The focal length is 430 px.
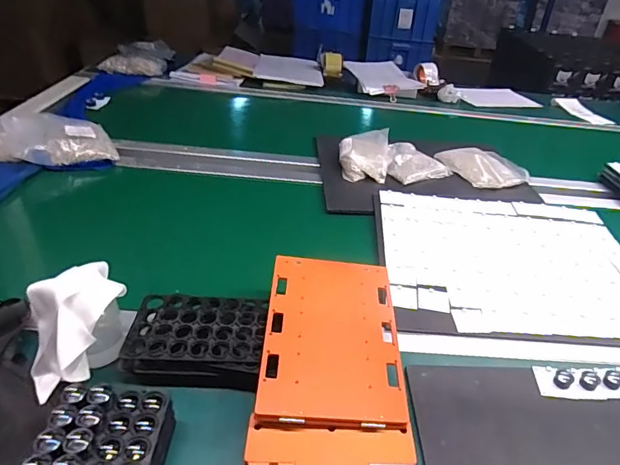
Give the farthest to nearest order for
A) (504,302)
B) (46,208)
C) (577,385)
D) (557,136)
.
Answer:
(557,136), (46,208), (504,302), (577,385)

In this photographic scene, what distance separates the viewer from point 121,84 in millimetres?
1318

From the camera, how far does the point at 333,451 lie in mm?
434

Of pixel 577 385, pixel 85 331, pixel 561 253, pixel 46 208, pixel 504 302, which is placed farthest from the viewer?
pixel 46 208

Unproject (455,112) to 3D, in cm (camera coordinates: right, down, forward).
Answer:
(49.8, -40.7, 144.2)

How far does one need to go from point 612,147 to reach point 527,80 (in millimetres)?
1433

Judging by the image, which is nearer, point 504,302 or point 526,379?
point 526,379

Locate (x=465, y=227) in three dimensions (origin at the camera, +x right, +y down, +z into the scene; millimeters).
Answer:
(296, -9, 805)

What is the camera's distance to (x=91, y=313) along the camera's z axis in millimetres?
483

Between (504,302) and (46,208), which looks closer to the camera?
(504,302)

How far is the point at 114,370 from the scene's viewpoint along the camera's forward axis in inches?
21.05

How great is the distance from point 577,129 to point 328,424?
1.323m

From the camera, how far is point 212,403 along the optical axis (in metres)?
0.515

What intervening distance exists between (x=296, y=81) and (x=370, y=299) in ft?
3.374

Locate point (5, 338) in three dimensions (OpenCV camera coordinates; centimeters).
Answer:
(-35.0, 12.3, 53.5)

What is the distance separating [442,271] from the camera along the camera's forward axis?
2.330ft

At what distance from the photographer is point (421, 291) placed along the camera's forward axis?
2.181 feet

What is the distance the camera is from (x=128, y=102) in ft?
4.295

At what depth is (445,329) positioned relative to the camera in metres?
0.607

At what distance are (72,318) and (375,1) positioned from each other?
236.4cm

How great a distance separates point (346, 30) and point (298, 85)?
1225 millimetres

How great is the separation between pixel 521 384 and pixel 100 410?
0.482 m

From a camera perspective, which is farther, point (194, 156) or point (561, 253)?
point (194, 156)
